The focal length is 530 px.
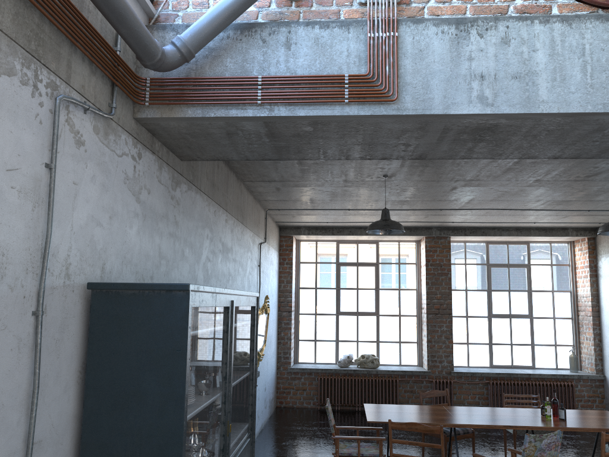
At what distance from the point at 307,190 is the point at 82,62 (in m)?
5.29

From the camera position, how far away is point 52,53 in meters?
2.57

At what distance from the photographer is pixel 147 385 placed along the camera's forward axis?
277 cm

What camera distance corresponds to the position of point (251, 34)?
141 inches

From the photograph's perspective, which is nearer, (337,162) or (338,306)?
(337,162)

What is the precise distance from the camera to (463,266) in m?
12.2

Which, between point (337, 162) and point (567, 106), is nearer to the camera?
point (567, 106)

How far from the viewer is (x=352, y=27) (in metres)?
3.54

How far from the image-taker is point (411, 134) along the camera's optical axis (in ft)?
12.6

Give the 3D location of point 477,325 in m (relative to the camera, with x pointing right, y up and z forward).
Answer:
(3.93, -2.20, 12.01)

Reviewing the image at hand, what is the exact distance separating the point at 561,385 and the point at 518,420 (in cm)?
555

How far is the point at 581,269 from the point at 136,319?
37.0 ft

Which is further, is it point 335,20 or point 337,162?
point 337,162

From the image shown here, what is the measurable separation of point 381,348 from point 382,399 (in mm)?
1259

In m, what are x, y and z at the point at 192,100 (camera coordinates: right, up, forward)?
(-0.75, 0.86, 3.55)

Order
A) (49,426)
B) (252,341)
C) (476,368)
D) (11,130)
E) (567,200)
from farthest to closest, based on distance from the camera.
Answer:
(476,368)
(567,200)
(252,341)
(49,426)
(11,130)

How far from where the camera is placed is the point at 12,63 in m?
2.26

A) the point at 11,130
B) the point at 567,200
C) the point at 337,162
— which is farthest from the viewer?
the point at 567,200

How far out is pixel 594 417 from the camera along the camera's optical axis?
6.35 meters

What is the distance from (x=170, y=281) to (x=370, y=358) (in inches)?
309

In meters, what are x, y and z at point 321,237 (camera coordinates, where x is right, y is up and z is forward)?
(0.38, -0.20, 11.95)

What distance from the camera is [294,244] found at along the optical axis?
12.2 metres

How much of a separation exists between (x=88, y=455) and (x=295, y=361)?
9.61 meters
